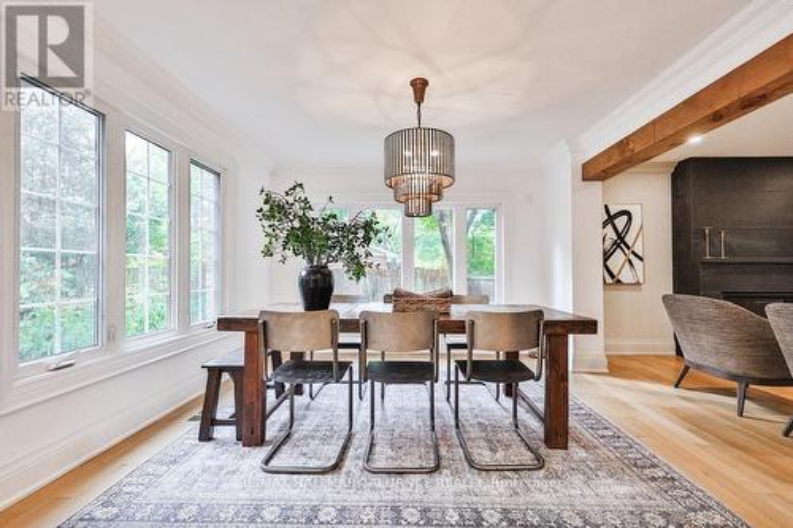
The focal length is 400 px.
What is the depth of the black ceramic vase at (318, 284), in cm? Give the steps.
Opposite edges: (316, 264), (316, 310)
Actual size ≈ 31.6 cm
Size in pixels = 310 − 264 = 46 px
Distance = focal length × actual size / size in pixels = 400 × 31.6 / 46 = 274.8 cm
